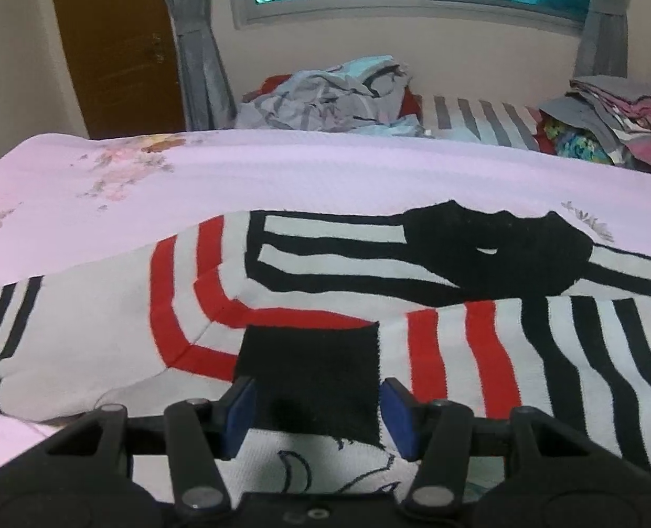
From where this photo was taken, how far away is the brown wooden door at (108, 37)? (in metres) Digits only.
1.678
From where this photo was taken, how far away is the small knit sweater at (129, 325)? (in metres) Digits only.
0.245
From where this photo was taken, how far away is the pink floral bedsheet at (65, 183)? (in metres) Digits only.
0.461
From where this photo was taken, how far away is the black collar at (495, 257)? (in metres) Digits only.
0.267
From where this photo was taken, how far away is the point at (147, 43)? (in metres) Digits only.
1.675
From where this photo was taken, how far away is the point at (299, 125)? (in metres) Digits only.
1.183
